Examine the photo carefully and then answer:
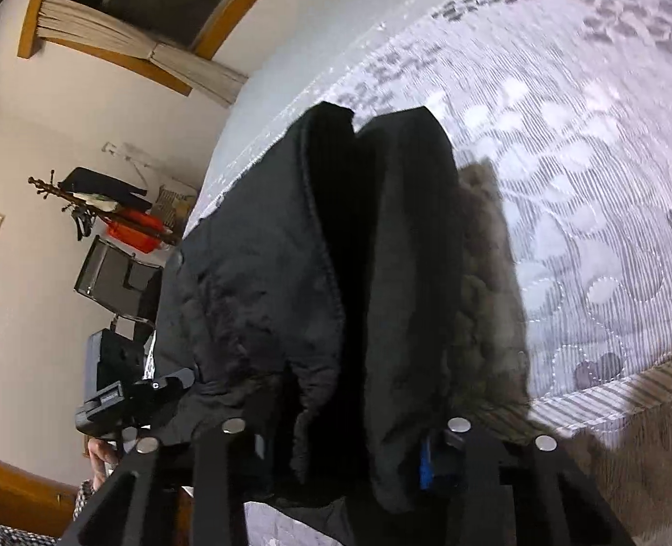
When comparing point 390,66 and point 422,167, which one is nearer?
point 422,167

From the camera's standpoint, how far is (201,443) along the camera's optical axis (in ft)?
0.207

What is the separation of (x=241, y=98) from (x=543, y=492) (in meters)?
1.610

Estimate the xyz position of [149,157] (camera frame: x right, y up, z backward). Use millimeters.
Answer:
(-1765, 1120, -2272)

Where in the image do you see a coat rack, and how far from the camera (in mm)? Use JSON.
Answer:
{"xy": [96, 211], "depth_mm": 1622}

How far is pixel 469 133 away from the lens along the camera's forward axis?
6.13 inches

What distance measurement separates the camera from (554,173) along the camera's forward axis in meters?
0.107

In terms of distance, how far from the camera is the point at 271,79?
35.92 inches

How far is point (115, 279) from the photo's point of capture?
1492 millimetres

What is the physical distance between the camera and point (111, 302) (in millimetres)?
1376

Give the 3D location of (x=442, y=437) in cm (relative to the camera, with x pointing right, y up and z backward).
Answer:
(3.0, -4.7, -7.2)

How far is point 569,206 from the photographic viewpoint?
0.099 meters

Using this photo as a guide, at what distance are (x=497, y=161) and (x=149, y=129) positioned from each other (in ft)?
9.304

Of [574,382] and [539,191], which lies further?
[539,191]

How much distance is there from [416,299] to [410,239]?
1.9cm

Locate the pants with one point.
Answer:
[307,273]

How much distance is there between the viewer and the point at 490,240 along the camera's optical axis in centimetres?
12.7

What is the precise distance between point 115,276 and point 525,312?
2.018 m

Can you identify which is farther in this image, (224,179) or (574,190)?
(224,179)
